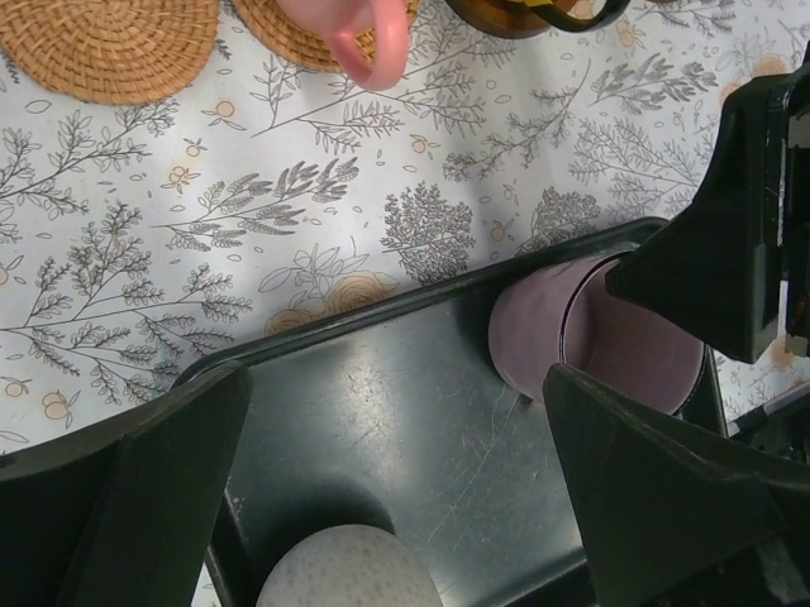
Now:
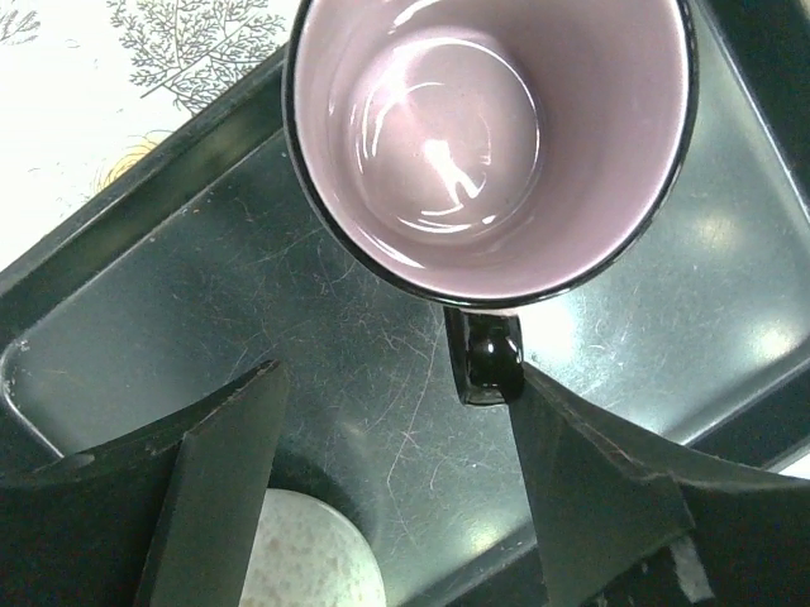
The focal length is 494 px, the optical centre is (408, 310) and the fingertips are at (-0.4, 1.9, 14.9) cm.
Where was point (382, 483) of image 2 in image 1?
[425, 540]
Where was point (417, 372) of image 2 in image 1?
[472, 467]
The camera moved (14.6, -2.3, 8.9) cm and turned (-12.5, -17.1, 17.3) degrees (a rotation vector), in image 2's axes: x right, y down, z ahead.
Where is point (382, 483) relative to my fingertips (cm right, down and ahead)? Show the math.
In image 1: (425, 540)
Lens distortion: small
Corrected for the turn = (425, 540) rotated by (12.5, 17.1, -17.3) degrees = (624, 394)
Shift in x = 624 - 382 = 242 px
Pixels from centre = 624 - 408 = 216 px
Depth = (focal length * move right - pixels from centre * move ahead) / shift = (494 * 14.6 - 216 * 8.9) / 242 = (7212.4 - 1922.4) / 242 = 5290 / 242 = 21.9 cm
Right of the camera = (x - centre x) * depth / focal length = (382 - 408) * 21.9 / 494 = -1.2 cm
Down from the camera = (y - centre y) * depth / focal length = (483 - 310) * 21.9 / 494 = 7.7 cm
Offset = (right, down, depth) - fingertips = (-1.2, 7.7, 21.9) - (-0.4, 1.9, 14.9) = (-0.8, 5.8, 7.0) cm
Between the fingers? no
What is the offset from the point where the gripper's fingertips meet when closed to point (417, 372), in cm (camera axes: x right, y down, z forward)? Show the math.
In image 1: (472, 467)
Lens distortion: small
Corrected for the turn = (472, 467) rotated by (12.5, 17.1, -17.3) degrees = (657, 314)
Shift in x = 657 - 417 = 240 px
Pixels from centre = 657 - 408 = 249 px
Depth = (focal length * move right - pixels from centre * move ahead) / shift = (494 * 14.6 - 249 * 8.9) / 240 = (7212.4 - 2216.1) / 240 = 4996.3 / 240 = 20.8 cm
Right of the camera = (x - centre x) * depth / focal length = (417 - 408) * 20.8 / 494 = 0.4 cm
Down from the camera = (y - centre y) * depth / focal length = (372 - 310) * 20.8 / 494 = 2.6 cm
Offset = (right, down, depth) - fingertips = (0.4, 2.6, 20.8) - (-0.4, 1.9, 14.9) = (0.8, 0.7, 5.9) cm
Between the fingers? no
